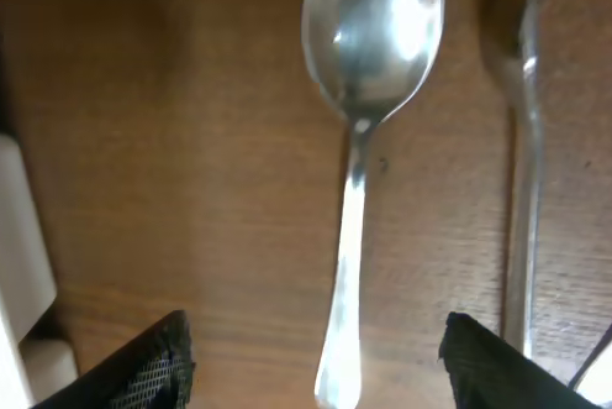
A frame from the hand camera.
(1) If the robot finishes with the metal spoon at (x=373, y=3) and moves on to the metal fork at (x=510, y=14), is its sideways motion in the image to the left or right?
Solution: Right.
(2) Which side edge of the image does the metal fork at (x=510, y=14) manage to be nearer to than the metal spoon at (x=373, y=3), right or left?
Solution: Right.
